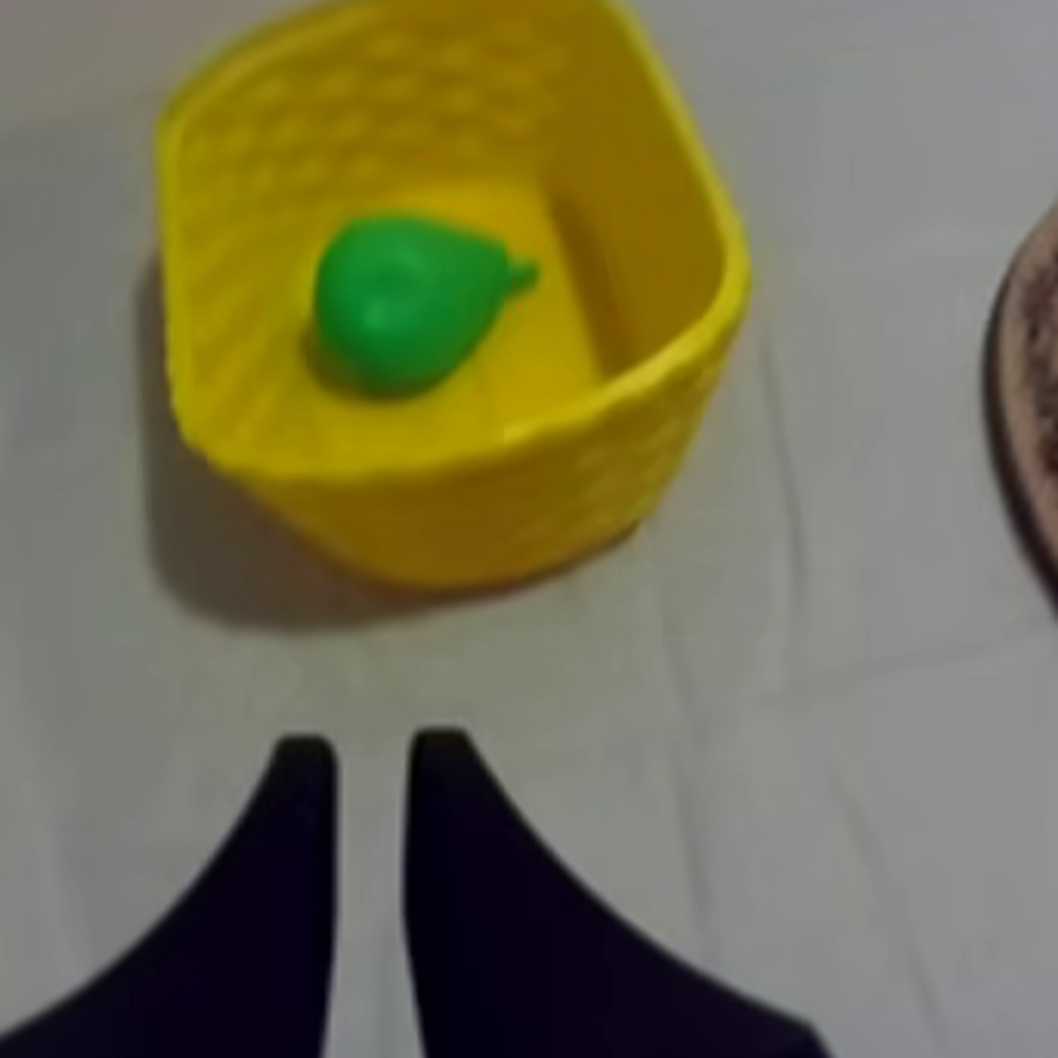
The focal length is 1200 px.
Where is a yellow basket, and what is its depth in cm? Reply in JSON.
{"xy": [459, 103], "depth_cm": 51.2}
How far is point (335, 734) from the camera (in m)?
0.436
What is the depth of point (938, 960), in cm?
34.2
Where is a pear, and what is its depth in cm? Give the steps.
Position in the image: (416, 279)
Edge pixels: (335, 372), (462, 229)
Span in the image = sqrt((462 - 335)**2 + (372 - 229)**2) = 191 px
True span ~ 7.9 cm
Distance from the camera = focal length * true span / span in the image = 1200 * 7.9 / 191 = 49.6 cm
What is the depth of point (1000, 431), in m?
0.436
